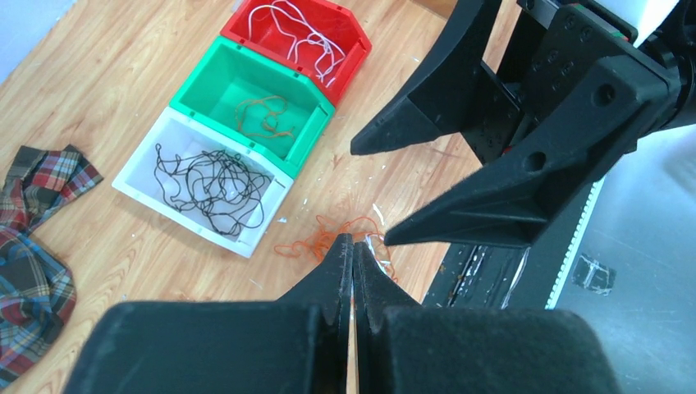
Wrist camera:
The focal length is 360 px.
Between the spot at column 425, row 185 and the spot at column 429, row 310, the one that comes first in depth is the spot at column 429, row 310.
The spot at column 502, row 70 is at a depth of 7.8 inches.
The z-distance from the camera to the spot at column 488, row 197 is 6.4 inches.
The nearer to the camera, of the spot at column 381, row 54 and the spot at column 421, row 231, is the spot at column 421, row 231.
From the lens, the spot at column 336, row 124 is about 21.3 inches away.
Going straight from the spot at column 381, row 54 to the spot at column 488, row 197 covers 18.6 inches.
